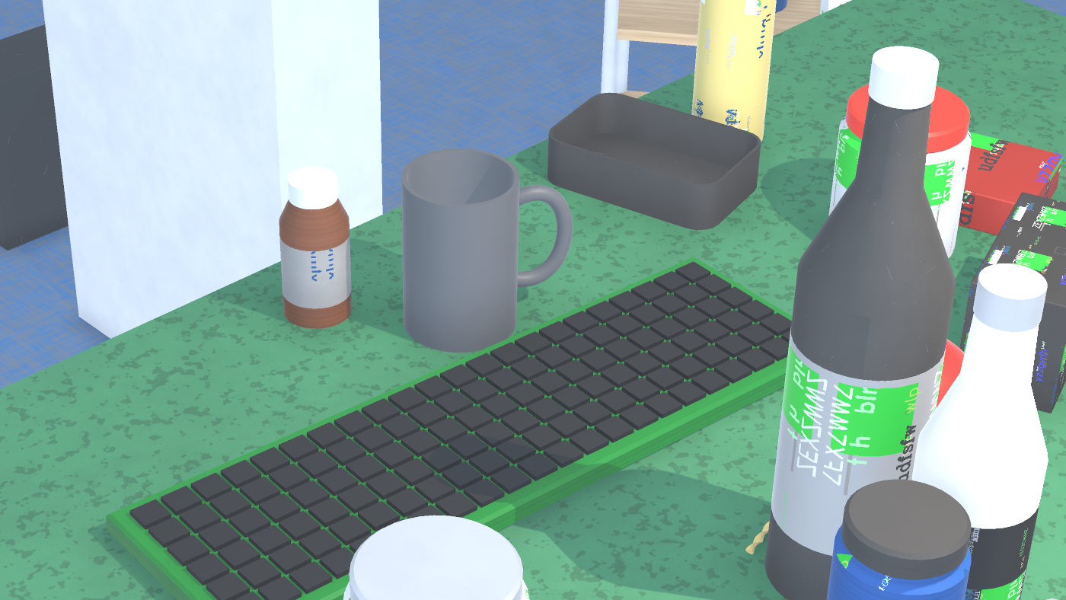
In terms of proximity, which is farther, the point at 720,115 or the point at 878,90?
the point at 720,115

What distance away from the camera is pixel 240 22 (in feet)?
7.189

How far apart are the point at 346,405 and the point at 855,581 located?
0.397m

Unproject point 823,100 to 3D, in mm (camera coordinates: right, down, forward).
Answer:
(221, -152, 1549)

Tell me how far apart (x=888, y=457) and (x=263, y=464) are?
1.136 feet

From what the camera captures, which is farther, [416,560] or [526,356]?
[526,356]

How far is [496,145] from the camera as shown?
3.172 m

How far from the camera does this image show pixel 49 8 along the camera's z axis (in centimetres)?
247.9

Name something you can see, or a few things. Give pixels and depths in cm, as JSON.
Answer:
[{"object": "bottle", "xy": [993, 432], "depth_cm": 92.0}, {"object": "mug", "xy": [468, 247], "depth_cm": 121.2}]

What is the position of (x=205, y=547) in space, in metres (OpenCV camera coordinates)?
(-0.171, 0.129, 1.065)

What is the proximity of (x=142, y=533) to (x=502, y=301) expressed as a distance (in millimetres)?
280

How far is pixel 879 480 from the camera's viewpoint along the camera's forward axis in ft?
3.309

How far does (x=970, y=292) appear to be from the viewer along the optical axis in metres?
1.197

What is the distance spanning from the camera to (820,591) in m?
1.050

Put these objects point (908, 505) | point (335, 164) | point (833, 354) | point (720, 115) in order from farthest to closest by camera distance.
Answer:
point (335, 164) > point (720, 115) > point (833, 354) > point (908, 505)

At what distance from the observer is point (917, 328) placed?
3.160 feet

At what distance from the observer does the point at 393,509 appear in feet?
3.609

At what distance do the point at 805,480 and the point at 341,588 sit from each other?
0.243 meters
